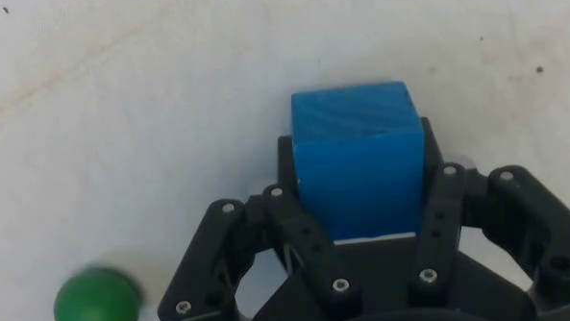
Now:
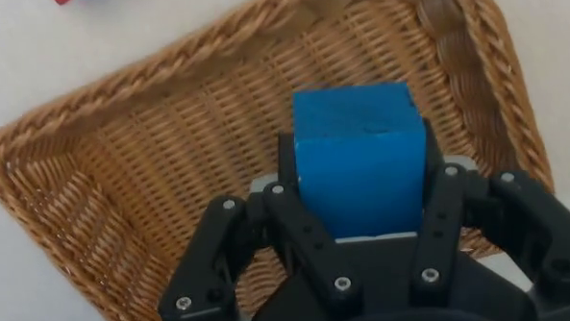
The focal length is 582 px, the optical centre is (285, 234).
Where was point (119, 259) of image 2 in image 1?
out of view
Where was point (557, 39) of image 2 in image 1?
out of view
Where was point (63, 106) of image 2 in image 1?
out of view
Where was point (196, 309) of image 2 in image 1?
moved
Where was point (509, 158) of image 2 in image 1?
out of view
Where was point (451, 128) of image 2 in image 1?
out of view
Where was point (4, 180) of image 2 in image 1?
out of view
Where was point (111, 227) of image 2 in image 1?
out of view
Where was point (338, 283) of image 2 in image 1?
moved
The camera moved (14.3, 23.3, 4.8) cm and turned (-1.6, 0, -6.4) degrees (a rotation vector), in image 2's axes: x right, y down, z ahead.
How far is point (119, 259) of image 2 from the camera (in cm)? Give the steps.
In image 1: out of view, so can't triangulate
Depth ≈ 41.1 cm
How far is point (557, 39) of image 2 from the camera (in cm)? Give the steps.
In image 1: out of view, so can't triangulate
Depth ≈ 33.8 cm
